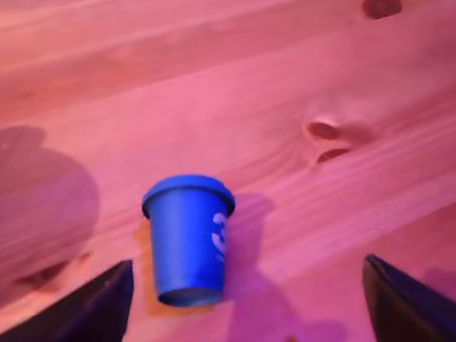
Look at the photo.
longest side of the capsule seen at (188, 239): 0.05 m
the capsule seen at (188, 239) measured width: 0.03 m
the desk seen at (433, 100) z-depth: 0.26 m
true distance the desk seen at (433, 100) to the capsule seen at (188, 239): 0.17 m
